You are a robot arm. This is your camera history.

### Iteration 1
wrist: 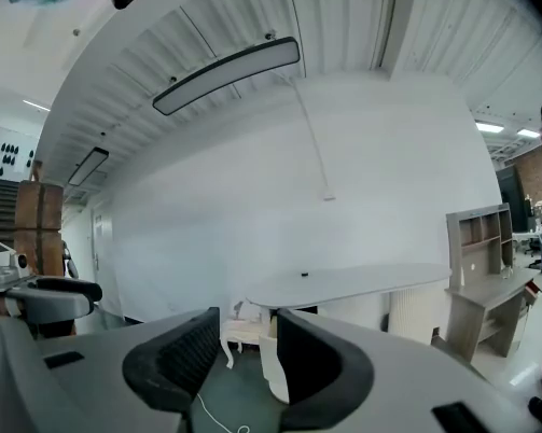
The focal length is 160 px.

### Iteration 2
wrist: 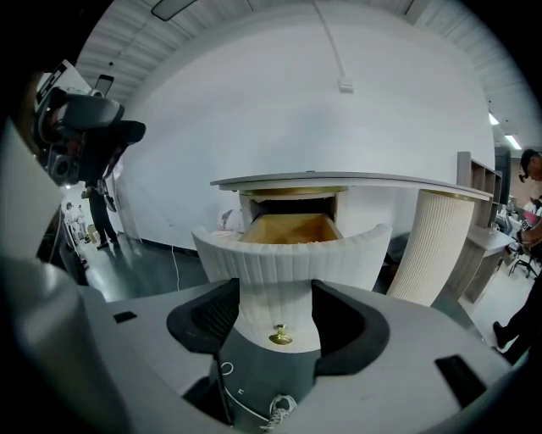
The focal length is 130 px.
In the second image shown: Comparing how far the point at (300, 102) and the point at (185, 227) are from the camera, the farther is the point at (185, 227).
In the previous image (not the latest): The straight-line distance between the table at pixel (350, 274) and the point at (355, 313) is 0.42 m.
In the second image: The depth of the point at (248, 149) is 0.79 m.
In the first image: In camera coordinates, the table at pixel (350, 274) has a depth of 0.97 m.
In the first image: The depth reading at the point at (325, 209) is 1.26 m.
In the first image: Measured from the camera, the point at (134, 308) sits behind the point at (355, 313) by 0.45 m.
